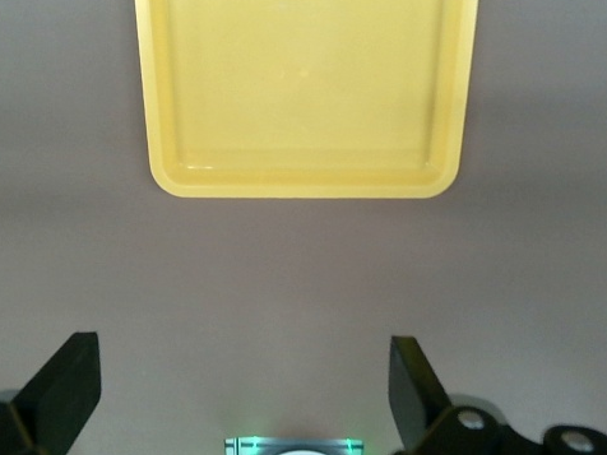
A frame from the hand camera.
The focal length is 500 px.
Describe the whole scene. A yellow tray with rounded corners lies on a smooth grey surface, partly cut off by the top of the frame. Two dark gripper fingers reach in from the lower left and lower right. Between them, at the bottom edge, is part of a small object with a greenish-teal glow.
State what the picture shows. The picture shows an empty yellow tray on a plain grey surface, with dark gripper fingers at the lower edges.
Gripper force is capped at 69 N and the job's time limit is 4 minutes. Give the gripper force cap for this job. 69 N
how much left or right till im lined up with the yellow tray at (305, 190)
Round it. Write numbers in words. right: four centimetres
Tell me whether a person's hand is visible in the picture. No, none is visible.
